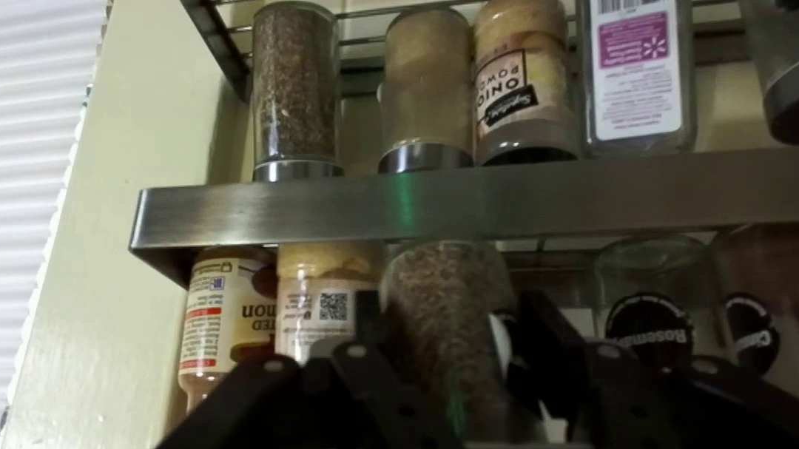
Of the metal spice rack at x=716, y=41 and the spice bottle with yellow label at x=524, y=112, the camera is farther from the metal spice rack.
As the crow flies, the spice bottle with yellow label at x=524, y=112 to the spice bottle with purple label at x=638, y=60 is 0.046 metres.
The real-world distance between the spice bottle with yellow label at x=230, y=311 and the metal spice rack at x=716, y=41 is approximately 0.271 metres.
